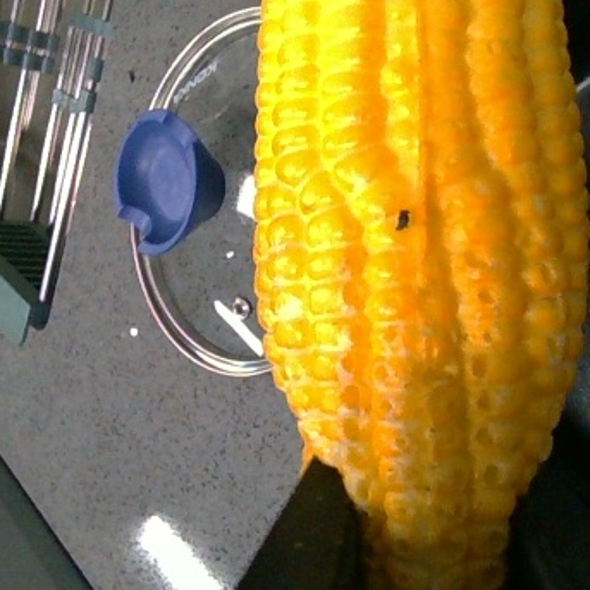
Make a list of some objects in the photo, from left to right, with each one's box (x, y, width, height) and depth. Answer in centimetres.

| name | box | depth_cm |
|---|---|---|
| blue plastic cup | [115, 110, 110, 145] | 29.5 |
| glass pot lid | [131, 7, 139, 370] | 35.3 |

